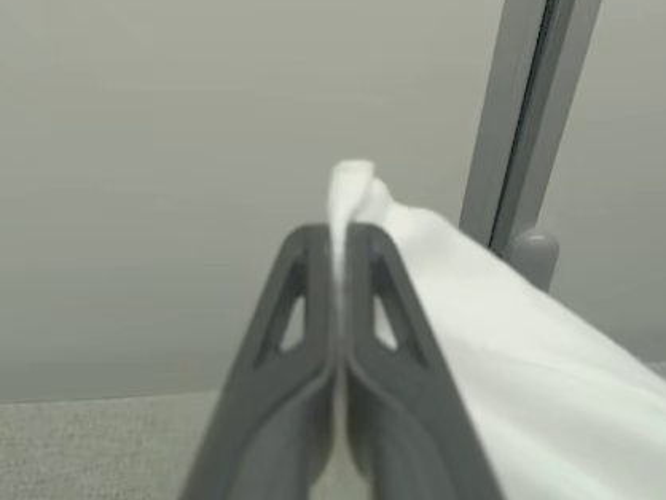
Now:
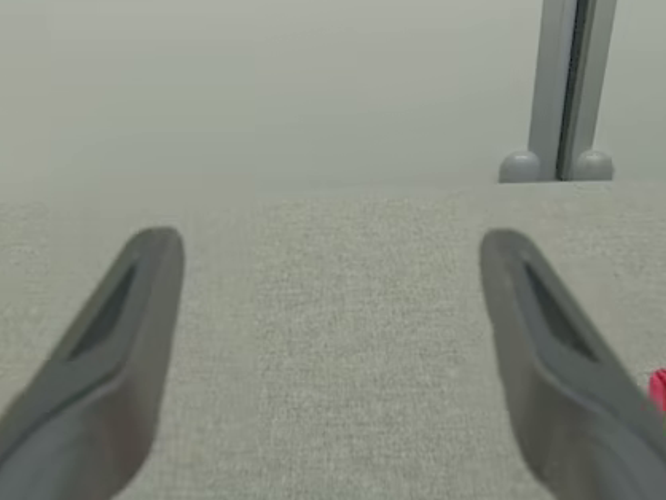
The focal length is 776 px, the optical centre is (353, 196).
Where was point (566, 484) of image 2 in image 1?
on the gripper
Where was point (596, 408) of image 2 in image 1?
on the gripper
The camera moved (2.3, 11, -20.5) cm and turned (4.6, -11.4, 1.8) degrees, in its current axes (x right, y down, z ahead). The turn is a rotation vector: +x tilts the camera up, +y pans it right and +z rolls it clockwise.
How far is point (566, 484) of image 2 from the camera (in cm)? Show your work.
Match in image 1: it moves with the camera, so can't triangulate
Estimated depth ≈ 7.8 cm
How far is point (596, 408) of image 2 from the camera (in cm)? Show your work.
Match in image 1: it moves with the camera, so can't triangulate
Estimated depth ≈ 7.5 cm
